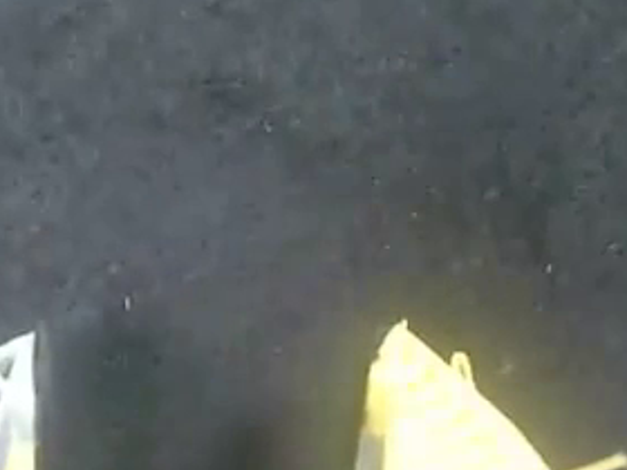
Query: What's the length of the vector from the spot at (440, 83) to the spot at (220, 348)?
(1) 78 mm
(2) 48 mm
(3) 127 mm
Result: 2
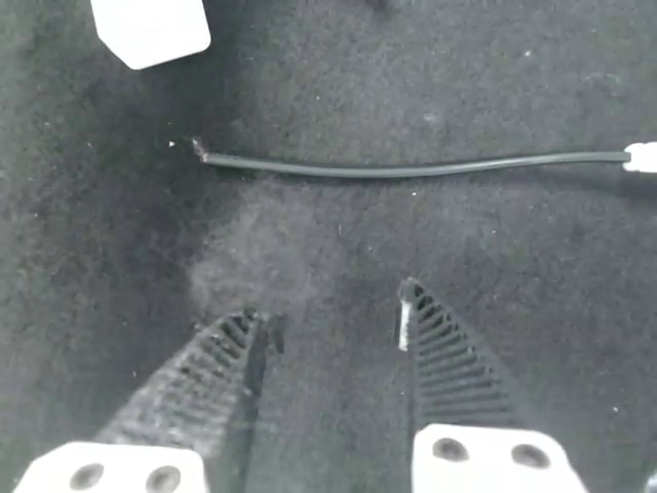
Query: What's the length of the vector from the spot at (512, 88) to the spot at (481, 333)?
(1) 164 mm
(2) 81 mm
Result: 2
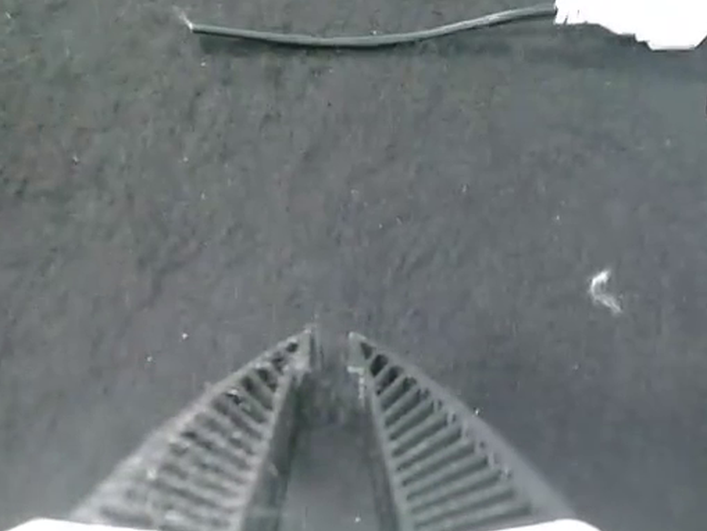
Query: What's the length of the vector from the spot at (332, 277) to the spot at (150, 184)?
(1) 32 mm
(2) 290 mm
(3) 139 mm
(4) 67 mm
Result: 4
